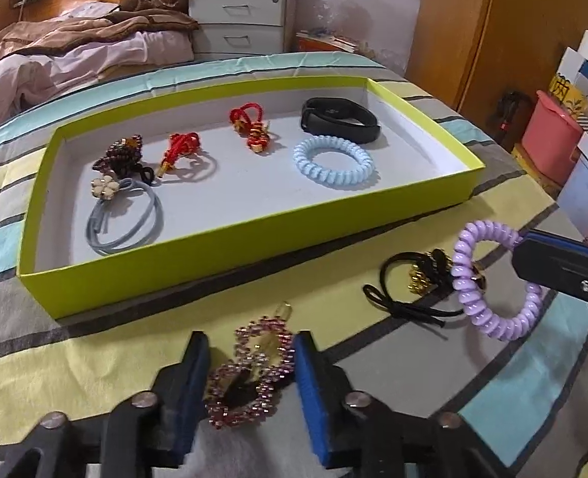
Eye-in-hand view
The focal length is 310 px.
- sensor-to-pink rhinestone hair clip at column 251, row 377 distance (inches): 4.4
- nearer of the shallow lime-green cardboard tray at column 256, row 255 and point column 400, row 57: shallow lime-green cardboard tray at column 256, row 255
- estimated 3D distance, the woven striped bedspread at column 2, row 361 to the pink rhinestone hair clip at column 251, row 377 (inches): 4.8
- the woven striped bedspread at column 2, row 361 camera distance (inches): 3.5
- farther of point column 383, row 32 and point column 353, row 397: point column 383, row 32
- point column 235, row 426 depth estimate (inches): 3.9
- distance to point column 220, row 13 minus distance to point column 184, row 218 (inches): 32.0
- point column 158, row 15 distance from lens (inches): 35.6
